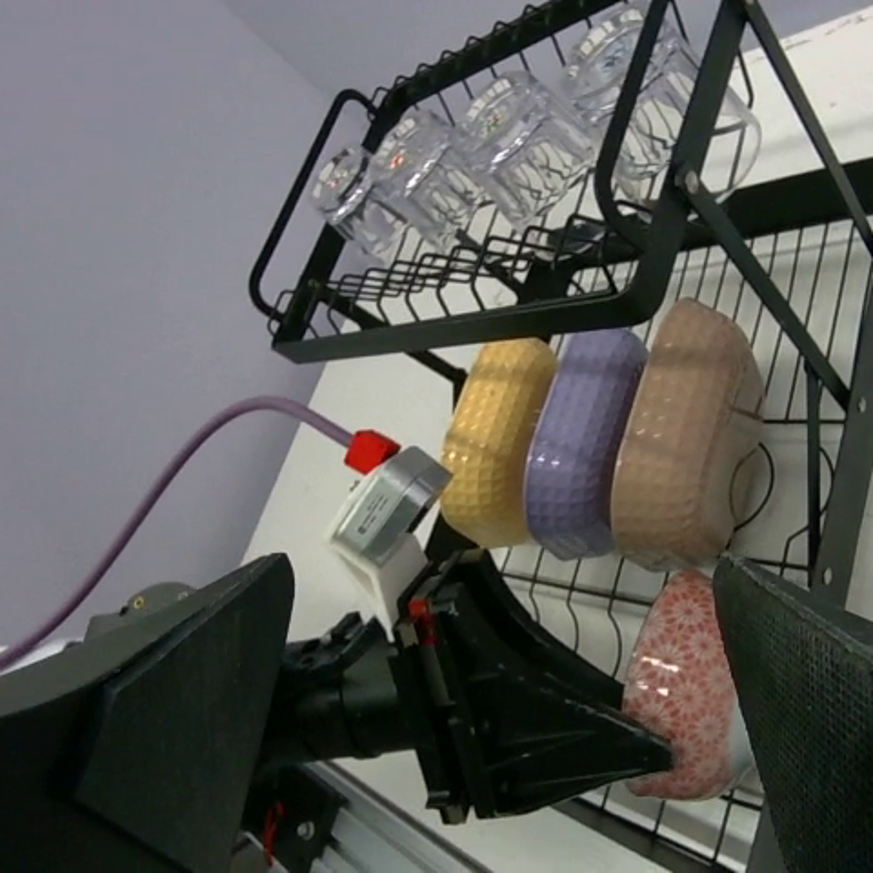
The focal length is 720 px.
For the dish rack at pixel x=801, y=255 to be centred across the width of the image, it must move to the left.
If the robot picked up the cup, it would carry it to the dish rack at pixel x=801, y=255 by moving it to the right in the frame.
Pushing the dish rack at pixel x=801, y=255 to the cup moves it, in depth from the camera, closer
